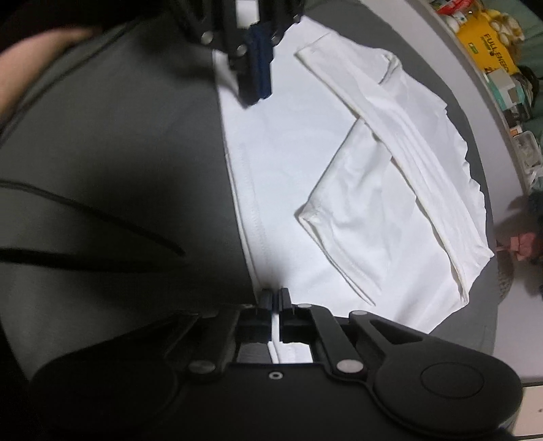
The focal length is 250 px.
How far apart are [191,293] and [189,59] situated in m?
0.197

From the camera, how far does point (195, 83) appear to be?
17.7cm

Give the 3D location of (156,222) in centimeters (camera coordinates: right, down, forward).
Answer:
(-7.6, -0.9, 14.8)

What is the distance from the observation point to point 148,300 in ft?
0.444

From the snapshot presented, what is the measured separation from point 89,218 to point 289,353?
164mm

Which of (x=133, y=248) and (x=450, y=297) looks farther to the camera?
(x=450, y=297)

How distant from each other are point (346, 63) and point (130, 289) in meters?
0.350

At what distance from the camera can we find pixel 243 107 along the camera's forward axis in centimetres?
19.4

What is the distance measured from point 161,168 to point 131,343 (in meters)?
0.127

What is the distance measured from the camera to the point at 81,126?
0.128 meters

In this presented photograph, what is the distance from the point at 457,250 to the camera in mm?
309

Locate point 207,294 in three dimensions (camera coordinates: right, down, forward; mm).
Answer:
(-44, 38, 154)

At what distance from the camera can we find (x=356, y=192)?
0.228 meters

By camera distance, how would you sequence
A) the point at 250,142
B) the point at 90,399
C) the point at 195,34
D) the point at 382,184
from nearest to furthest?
the point at 90,399 → the point at 195,34 → the point at 250,142 → the point at 382,184

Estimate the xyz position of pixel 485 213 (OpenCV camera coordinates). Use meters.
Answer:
(0.485, -0.052, 0.434)

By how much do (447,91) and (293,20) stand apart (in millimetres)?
733

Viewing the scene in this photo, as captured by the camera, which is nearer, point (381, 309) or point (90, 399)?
point (90, 399)

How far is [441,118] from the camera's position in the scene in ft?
1.378

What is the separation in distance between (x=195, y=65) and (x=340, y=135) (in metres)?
0.159

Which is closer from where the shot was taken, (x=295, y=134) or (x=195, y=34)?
(x=195, y=34)

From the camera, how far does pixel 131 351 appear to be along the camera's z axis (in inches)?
2.22

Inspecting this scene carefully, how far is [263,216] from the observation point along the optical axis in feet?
0.602

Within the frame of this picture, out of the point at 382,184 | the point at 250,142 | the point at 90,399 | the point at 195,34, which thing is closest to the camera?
the point at 90,399
